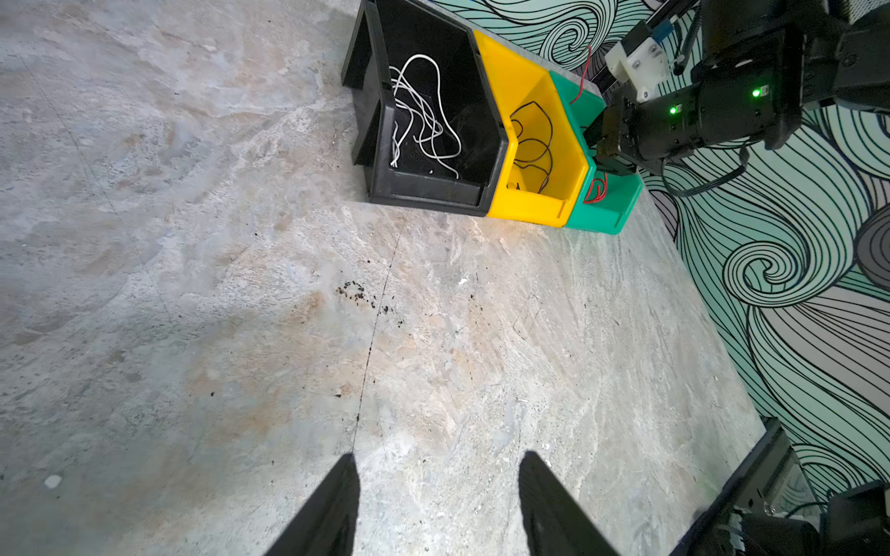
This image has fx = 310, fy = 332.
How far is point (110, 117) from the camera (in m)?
0.20
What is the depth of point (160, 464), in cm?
15.8
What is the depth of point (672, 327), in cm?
48.5
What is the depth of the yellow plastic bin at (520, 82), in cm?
35.3
